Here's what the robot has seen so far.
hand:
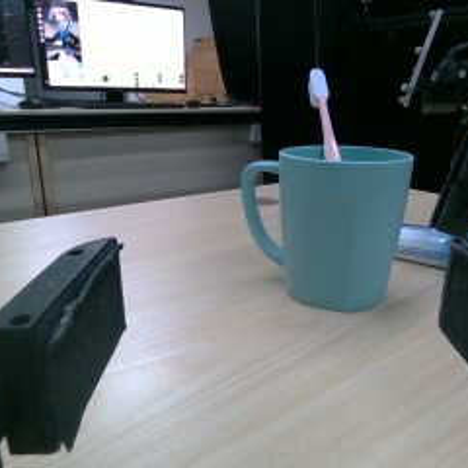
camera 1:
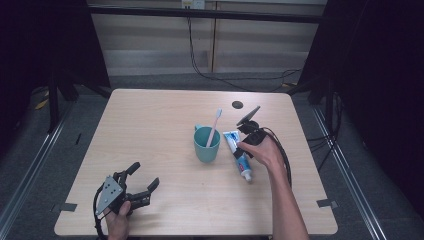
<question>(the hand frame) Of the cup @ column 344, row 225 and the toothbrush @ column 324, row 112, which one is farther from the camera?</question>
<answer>toothbrush</answer>
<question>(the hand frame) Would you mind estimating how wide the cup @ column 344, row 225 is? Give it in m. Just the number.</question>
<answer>0.111</answer>
